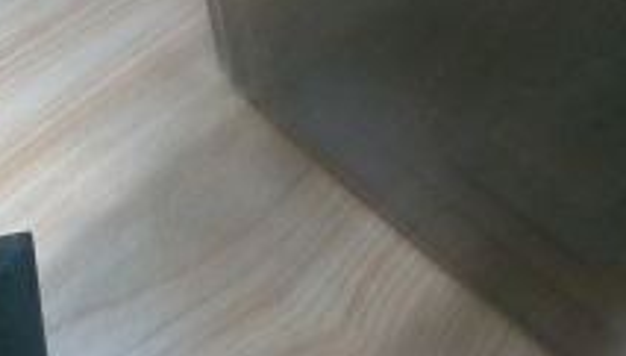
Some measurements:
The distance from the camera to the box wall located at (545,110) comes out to 4 in.
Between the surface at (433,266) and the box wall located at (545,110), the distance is 3 in.
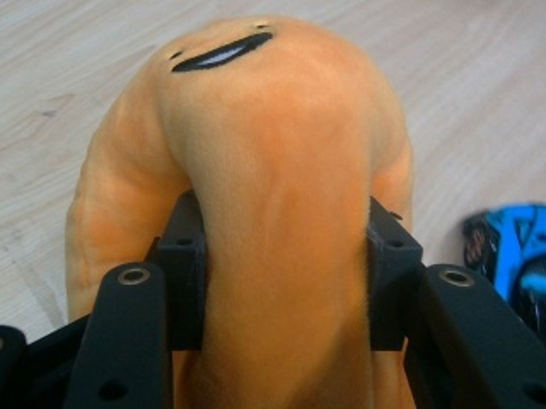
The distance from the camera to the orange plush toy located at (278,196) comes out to 3 in.
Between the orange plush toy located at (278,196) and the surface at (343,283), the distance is 1 in.
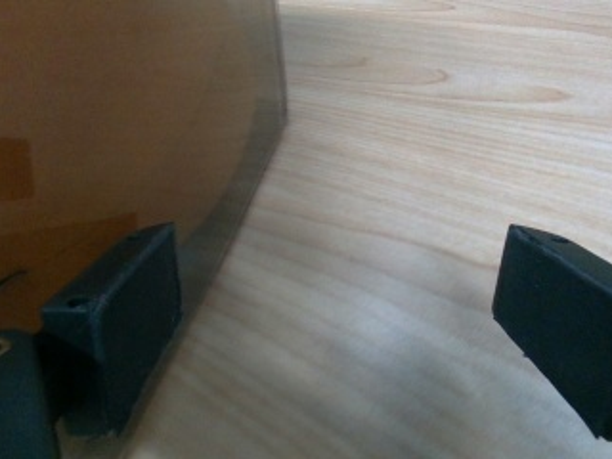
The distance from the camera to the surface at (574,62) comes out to 7 in.
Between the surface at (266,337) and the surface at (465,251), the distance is 3 in.
